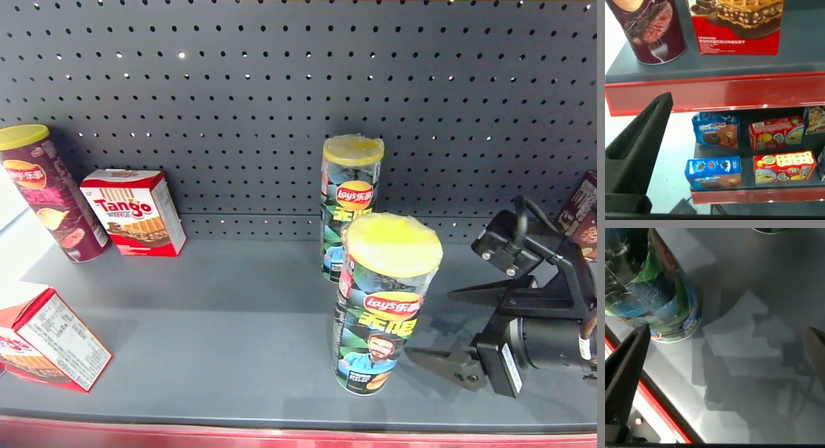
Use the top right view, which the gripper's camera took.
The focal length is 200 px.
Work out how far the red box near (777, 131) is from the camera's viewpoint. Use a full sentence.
The red box near (777, 131) has a depth from the camera of 519 mm.
